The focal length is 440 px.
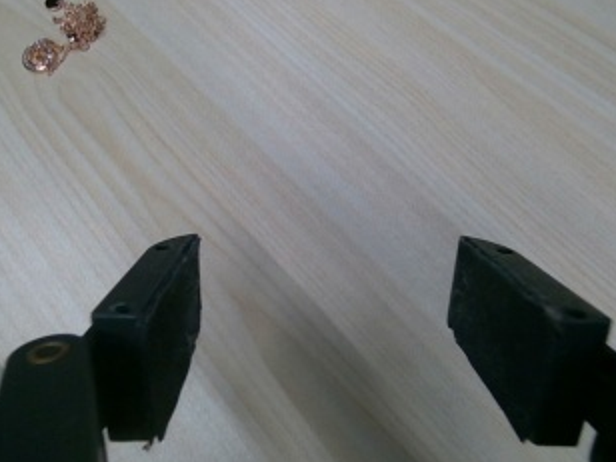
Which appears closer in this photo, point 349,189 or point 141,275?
point 141,275

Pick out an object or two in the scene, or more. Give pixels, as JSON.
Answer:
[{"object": "necklace", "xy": [83, 25]}]

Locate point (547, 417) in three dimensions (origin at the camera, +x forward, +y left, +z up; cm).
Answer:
(7.2, -3.8, -3.0)

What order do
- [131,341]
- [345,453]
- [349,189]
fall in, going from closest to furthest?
1. [131,341]
2. [345,453]
3. [349,189]

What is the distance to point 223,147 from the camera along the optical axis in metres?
0.148

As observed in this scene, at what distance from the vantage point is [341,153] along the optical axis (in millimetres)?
148

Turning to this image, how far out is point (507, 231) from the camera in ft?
0.467

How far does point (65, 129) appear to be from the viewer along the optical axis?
0.149 meters

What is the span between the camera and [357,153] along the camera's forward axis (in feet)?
0.487

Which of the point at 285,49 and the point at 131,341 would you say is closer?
the point at 131,341

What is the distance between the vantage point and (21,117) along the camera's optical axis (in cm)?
15.0

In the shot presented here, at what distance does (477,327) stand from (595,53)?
0.411 feet

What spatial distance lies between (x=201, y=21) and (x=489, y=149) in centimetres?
11.4

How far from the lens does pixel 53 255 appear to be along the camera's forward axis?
137 mm

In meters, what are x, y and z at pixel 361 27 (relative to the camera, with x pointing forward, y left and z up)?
(0.161, -0.019, 0.075)

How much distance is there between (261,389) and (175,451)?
3.0 cm

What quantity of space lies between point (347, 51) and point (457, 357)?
111 mm

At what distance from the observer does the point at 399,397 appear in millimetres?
128
